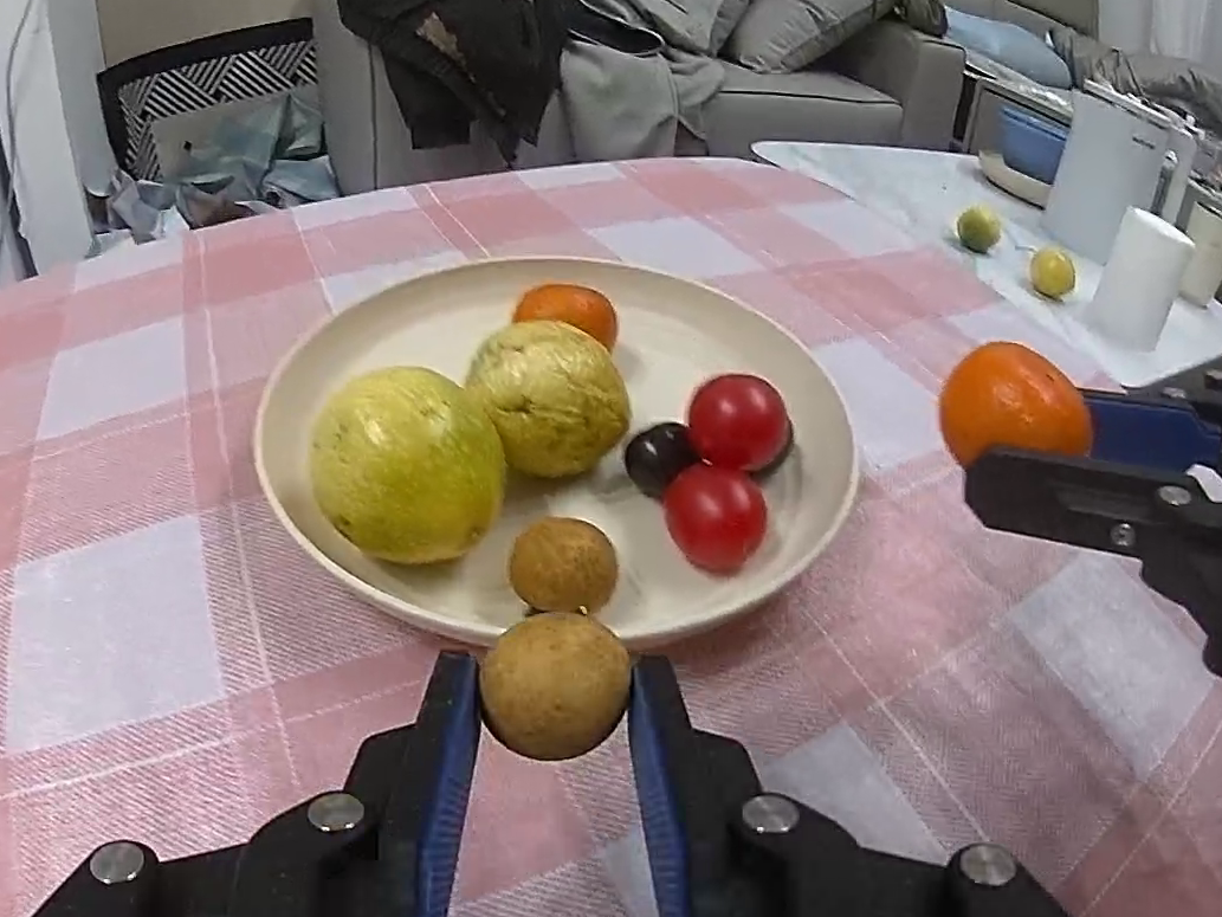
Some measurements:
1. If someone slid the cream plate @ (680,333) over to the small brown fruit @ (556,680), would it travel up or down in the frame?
down
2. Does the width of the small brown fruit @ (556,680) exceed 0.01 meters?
yes
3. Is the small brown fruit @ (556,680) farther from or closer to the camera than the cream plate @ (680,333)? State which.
closer
